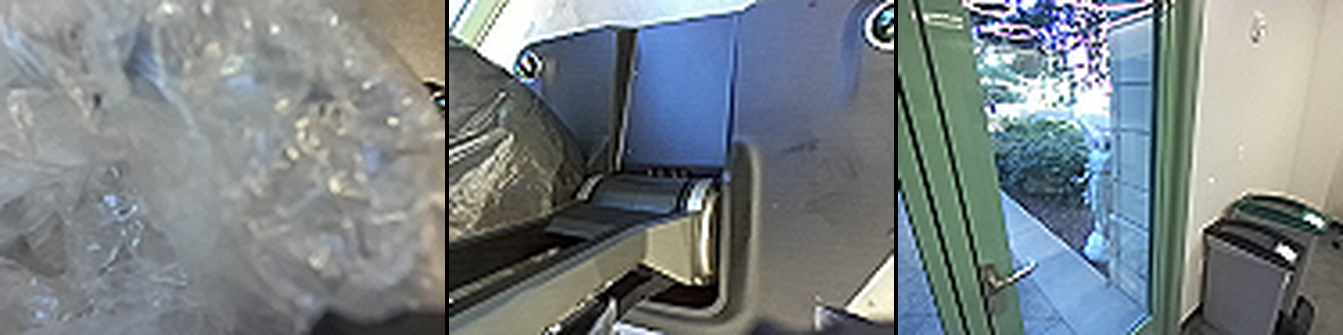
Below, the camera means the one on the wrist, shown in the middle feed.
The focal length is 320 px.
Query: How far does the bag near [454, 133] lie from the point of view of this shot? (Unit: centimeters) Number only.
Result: 31.7
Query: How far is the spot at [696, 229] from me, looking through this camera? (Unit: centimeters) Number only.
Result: 34.5
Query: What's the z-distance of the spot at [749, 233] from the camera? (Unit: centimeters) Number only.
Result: 38.8
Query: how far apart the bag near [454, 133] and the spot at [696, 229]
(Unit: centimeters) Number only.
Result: 26.1
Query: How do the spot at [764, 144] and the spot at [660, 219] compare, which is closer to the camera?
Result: spot at [660, 219]
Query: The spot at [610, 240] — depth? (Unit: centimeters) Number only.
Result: 22.4
